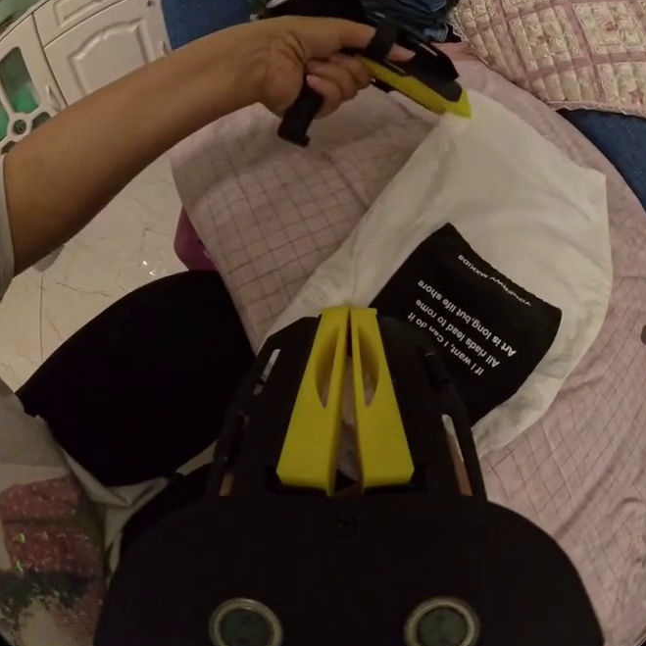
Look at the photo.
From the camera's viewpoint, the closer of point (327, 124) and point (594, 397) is point (594, 397).
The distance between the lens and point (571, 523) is 7.7 in.
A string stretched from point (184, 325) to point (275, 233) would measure 6.3 in.
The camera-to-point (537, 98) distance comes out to 17.4 in.
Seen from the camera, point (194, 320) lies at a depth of 12.5 in.
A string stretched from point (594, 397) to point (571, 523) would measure 6.9 in.
